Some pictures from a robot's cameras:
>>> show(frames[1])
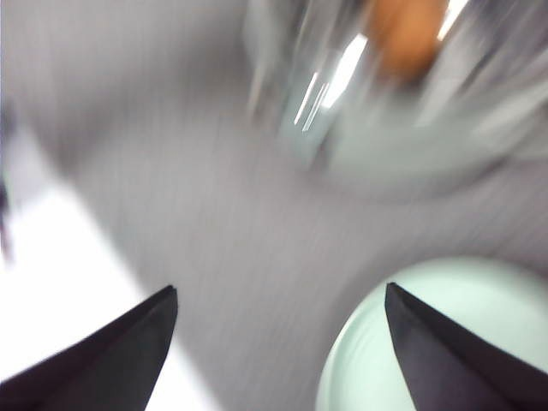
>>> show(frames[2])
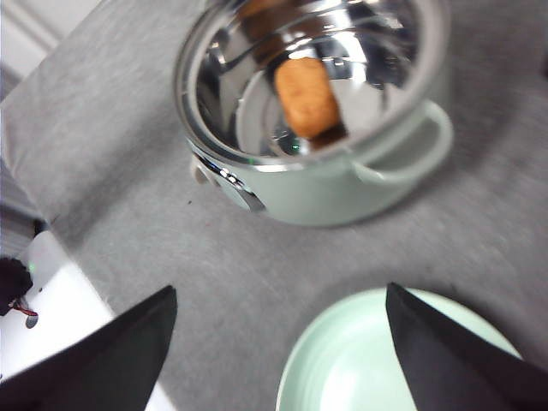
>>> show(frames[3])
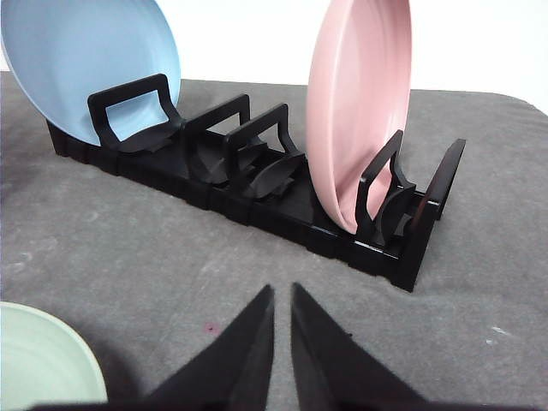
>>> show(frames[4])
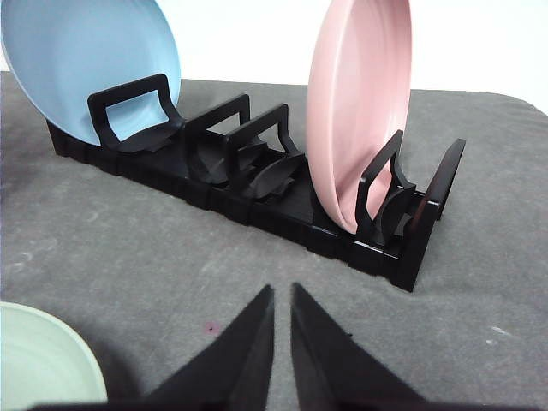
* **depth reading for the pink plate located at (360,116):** 13 in
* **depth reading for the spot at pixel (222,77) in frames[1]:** 17 in
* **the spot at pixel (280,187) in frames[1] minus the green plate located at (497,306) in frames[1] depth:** 3 in
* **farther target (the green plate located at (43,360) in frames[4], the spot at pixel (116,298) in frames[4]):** the spot at pixel (116,298) in frames[4]
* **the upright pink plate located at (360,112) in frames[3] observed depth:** 13 in
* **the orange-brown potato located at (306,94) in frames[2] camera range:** 14 in
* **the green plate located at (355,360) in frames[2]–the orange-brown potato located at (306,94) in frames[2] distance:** 9 in
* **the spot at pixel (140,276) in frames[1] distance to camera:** 15 in
